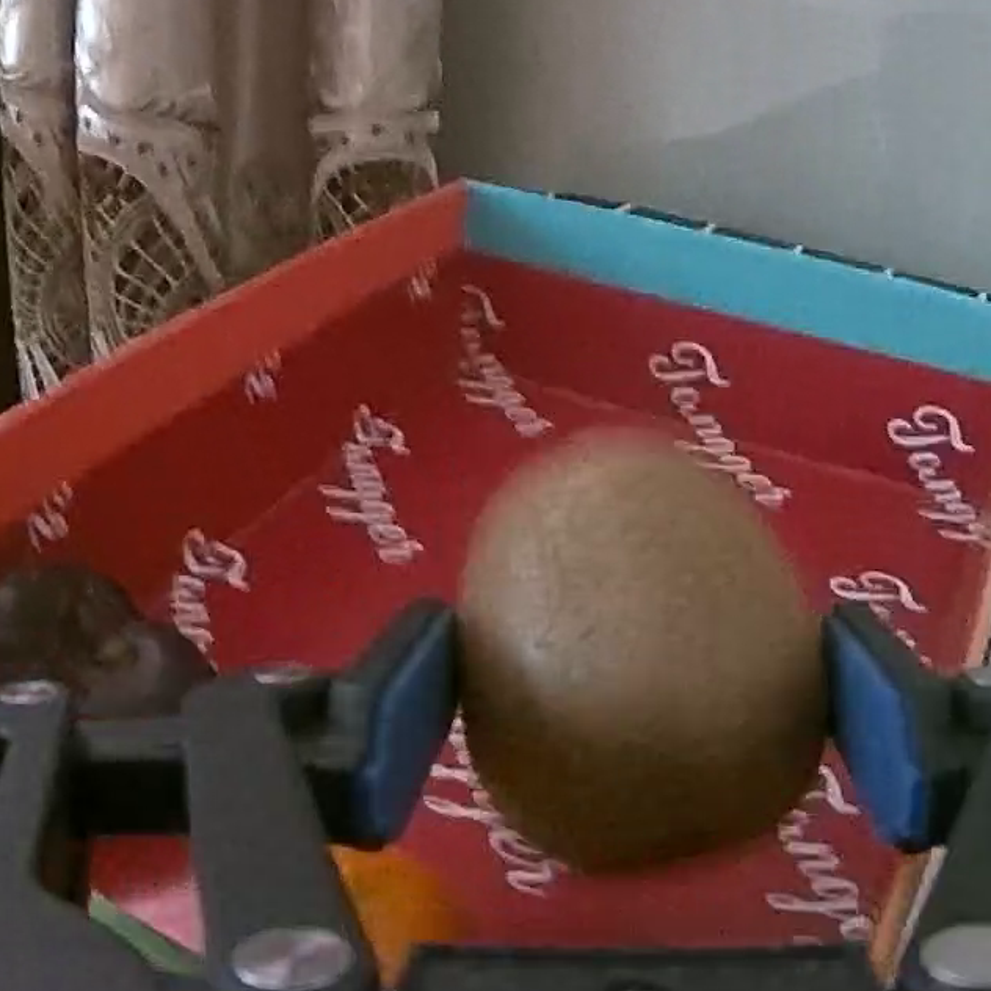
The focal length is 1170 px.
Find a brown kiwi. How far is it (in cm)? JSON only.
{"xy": [637, 631], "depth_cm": 10.9}
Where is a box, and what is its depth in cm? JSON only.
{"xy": [279, 469], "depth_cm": 26.4}
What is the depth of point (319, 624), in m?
0.23
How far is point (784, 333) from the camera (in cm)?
30.1
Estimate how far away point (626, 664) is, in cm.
10.7
